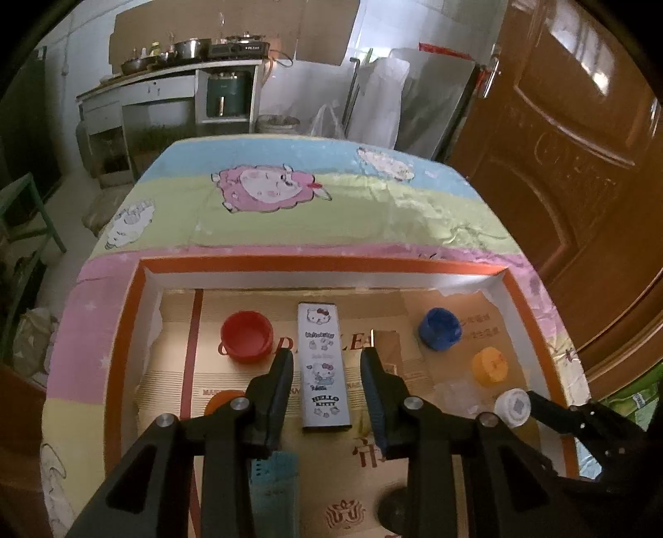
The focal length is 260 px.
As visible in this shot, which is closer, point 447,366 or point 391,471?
point 391,471

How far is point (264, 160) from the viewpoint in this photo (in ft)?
0.96

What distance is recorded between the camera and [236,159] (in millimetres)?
287

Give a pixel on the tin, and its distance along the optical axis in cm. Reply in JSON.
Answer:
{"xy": [324, 364], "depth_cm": 13.1}

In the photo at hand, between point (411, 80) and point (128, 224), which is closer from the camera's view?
point (128, 224)

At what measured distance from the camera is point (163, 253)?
17.4cm

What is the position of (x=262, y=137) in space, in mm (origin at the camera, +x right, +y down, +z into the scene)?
(-106, -243, 346)

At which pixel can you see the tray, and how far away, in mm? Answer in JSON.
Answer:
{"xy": [124, 331], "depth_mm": 105}

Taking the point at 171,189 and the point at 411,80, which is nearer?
the point at 171,189

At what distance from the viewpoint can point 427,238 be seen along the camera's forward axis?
9.80 inches

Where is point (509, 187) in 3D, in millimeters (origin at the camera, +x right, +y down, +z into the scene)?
(532, -299, 565)

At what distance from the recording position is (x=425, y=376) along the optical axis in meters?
0.15

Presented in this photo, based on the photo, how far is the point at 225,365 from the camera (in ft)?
0.43

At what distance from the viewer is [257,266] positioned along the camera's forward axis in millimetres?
153

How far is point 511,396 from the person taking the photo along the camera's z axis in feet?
0.45

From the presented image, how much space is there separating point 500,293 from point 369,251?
0.13 meters

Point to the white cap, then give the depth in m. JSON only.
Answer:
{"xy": [513, 407], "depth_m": 0.131}

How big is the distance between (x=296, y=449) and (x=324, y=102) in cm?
193.6

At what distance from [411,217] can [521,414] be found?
0.23 m

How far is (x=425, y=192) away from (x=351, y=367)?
0.926 feet
